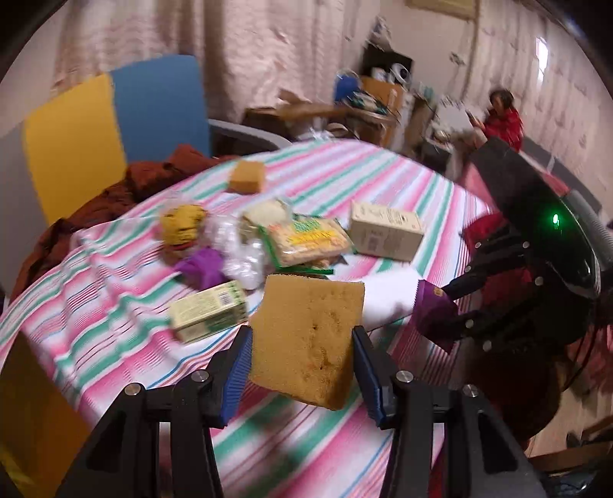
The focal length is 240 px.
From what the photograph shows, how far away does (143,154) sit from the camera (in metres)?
0.64

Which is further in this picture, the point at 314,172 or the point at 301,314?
the point at 314,172

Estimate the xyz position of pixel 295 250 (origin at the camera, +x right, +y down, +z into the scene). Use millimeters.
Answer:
(-6, -18, 243)

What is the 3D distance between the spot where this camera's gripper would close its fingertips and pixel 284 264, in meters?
0.11

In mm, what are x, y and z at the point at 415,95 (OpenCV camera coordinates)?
(1094, -1648, 1613)

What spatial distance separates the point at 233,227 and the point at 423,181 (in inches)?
19.40

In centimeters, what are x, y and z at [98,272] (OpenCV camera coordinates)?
(-26.2, 0.7, 22.2)

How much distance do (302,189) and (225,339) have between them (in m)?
0.30

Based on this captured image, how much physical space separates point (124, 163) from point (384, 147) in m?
1.97

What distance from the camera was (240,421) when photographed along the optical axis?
15.3 centimetres

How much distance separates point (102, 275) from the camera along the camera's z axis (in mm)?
219

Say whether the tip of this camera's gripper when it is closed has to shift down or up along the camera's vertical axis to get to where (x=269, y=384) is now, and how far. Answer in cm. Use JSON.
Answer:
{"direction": "down", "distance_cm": 2.1}

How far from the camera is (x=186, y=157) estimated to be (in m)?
0.41

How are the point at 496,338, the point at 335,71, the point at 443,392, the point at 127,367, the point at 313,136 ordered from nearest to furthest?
the point at 443,392 < the point at 496,338 < the point at 127,367 < the point at 313,136 < the point at 335,71

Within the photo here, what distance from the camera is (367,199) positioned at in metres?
0.41

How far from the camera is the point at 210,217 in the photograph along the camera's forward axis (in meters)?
0.26

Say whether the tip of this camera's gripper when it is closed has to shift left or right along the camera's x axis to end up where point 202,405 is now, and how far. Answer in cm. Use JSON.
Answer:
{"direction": "left", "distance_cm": 3.2}

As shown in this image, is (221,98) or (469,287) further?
(221,98)

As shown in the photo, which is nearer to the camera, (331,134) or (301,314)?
(301,314)

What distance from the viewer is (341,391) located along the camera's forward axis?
0.10m

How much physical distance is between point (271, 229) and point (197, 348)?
0.15 meters

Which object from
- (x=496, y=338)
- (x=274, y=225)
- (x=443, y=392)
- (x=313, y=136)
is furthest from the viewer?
(x=313, y=136)

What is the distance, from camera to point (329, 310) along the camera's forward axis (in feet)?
0.39

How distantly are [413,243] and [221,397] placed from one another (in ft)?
0.92

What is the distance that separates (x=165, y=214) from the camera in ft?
0.78

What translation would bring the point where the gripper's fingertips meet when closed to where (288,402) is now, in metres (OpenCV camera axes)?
(-0.010, 0.074, 0.038)

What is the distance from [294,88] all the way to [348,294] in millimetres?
1412
